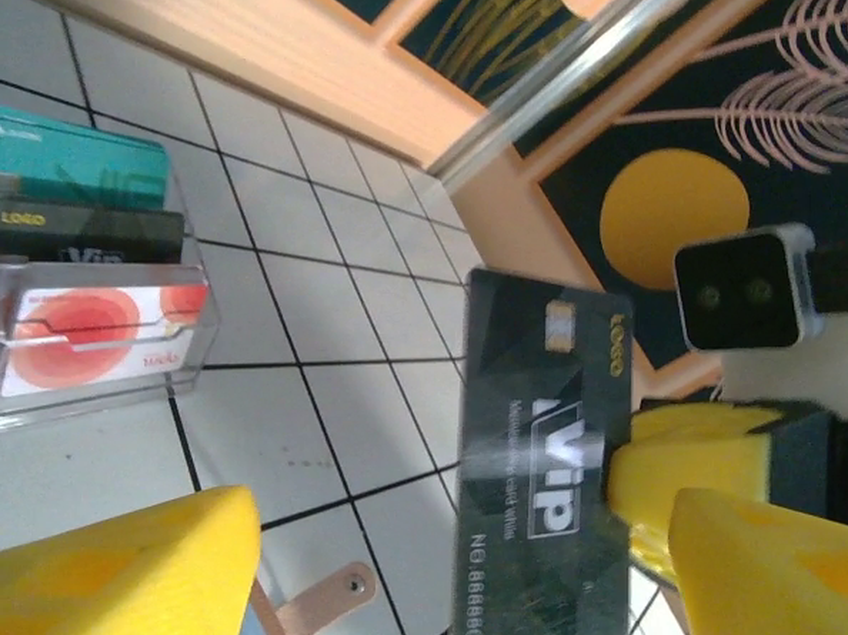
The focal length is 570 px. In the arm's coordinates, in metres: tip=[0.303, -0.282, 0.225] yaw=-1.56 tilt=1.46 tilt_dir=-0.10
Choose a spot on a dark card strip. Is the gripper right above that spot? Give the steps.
Dark card strip: at (86, 230)
Where the gripper would land: below the picture
Gap right in the picture ≈ -0.092 m
Gap up in the picture ≈ 0.180 m
Picture right, in the arm's axes = (cos(yaw), sin(yaw)) = (cos(-1.56), sin(-1.56)) = (0.011, -1.000)
Picture up, in the arm's axes = (-sin(yaw), cos(yaw)) = (1.000, 0.011)
Move = gap right · picture right + gap up · picture up = -0.092 · (0.011, -1.000) + 0.180 · (1.000, 0.011) = (0.179, 0.094) m
New position = tip + move = (0.303, -0.282) + (0.179, 0.094) = (0.482, -0.188) m
Distance to move = √(0.179² + 0.094²) = 0.202 m
Lined up (within 0.02 m)? 0.202 ≥ 0.02, so no
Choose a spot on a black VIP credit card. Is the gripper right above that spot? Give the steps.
Black VIP credit card: at (550, 464)
Where the gripper would land: below the picture
Gap right in the picture ≈ 0.029 m
Gap up in the picture ≈ 0.028 m
Picture right, in the arm's axes = (cos(yaw), sin(yaw)) = (cos(-1.56), sin(-1.56)) = (0.011, -1.000)
Picture up, in the arm's axes = (-sin(yaw), cos(yaw)) = (1.000, 0.011)
Move = gap right · picture right + gap up · picture up = 0.029 · (0.011, -1.000) + 0.028 · (1.000, 0.011) = (0.028, -0.029) m
New position = tip + move = (0.303, -0.282) + (0.028, -0.029) = (0.331, -0.311) m
Distance to move = √(0.028² + (-0.029)²) = 0.040 m
Lined up (within 0.02 m)? 0.040 ≥ 0.02, so no
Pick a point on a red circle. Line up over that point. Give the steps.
Red circle: at (100, 336)
Where the gripper would land: below the picture
Gap right in the picture ≈ -0.056 m
Gap up in the picture ≈ 0.151 m
Picture right, in the arm's axes = (cos(yaw), sin(yaw)) = (cos(-1.56), sin(-1.56)) = (0.011, -1.000)
Picture up, in the arm's axes = (-sin(yaw), cos(yaw)) = (1.000, 0.011)
Move = gap right · picture right + gap up · picture up = -0.056 · (0.011, -1.000) + 0.151 · (1.000, 0.011) = (0.150, 0.058) m
New position = tip + move = (0.303, -0.282) + (0.150, 0.058) = (0.453, -0.224) m
Distance to move = √(0.150² + 0.058²) = 0.161 m
Already lined up (within 0.02 m)? 0.161 ≥ 0.02, so no
